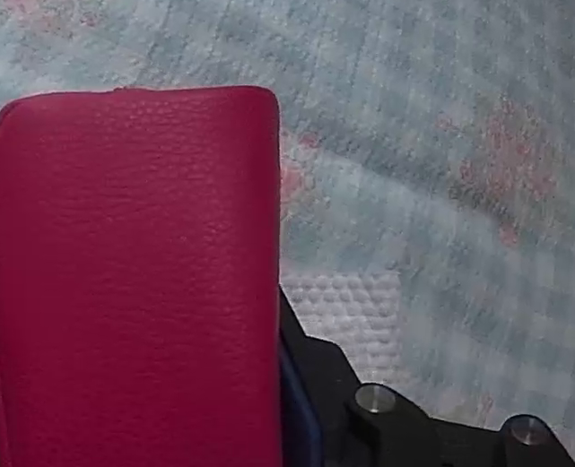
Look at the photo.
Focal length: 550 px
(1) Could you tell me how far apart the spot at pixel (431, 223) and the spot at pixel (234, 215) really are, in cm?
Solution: 9.5 centimetres.
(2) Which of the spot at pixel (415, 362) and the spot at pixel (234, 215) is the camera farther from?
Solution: The spot at pixel (415, 362).
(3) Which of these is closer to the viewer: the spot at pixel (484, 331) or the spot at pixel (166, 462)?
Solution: The spot at pixel (166, 462).
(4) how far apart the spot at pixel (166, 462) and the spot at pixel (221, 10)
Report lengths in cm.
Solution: 12.9 centimetres.
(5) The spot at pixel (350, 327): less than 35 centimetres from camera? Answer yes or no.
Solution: Yes.
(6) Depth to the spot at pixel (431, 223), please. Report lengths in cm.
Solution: 17.0 centimetres.
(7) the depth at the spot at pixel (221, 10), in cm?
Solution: 15.9 centimetres.
